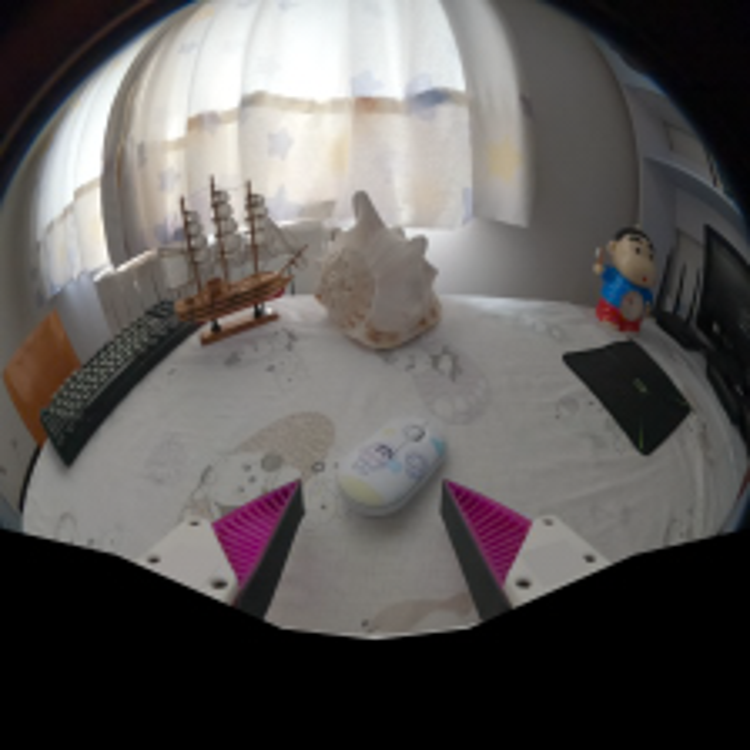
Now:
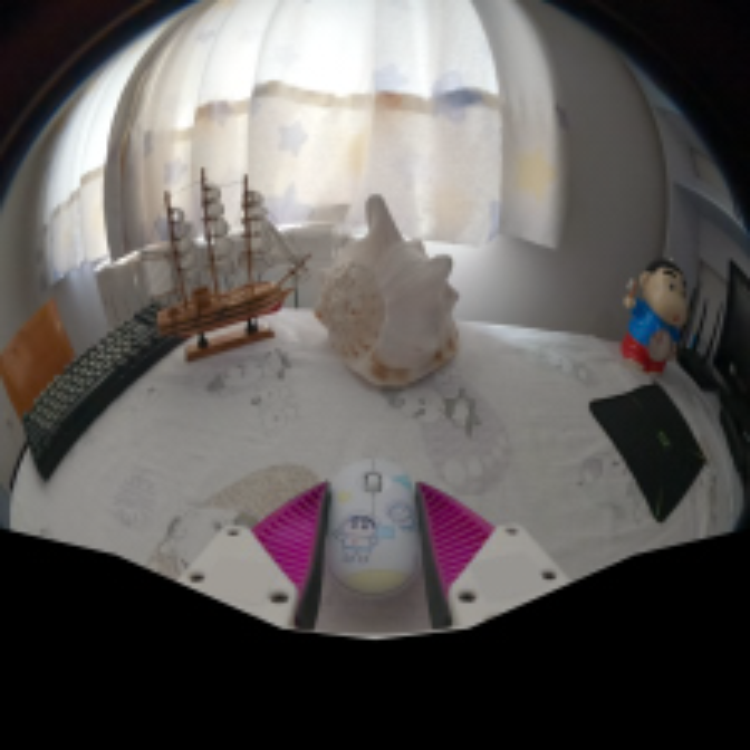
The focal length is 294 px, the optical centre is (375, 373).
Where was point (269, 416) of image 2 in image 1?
[284, 379]
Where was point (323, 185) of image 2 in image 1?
[310, 185]
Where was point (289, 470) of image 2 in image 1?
[306, 416]
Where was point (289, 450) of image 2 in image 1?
[304, 401]
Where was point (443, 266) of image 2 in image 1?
[420, 244]
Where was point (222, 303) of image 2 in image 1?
[232, 291]
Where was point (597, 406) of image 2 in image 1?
[571, 358]
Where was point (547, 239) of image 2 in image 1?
[518, 219]
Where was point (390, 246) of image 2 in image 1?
[375, 232]
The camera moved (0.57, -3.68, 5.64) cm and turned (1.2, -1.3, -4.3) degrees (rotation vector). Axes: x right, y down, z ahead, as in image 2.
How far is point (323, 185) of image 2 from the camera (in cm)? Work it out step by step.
In image 1: (310, 185)
Lens distortion: too large to triangulate
Depth ≈ 53.7 cm
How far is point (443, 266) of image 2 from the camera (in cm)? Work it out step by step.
In image 1: (420, 244)
Lens distortion: too large to triangulate
Depth ≈ 26.1 cm
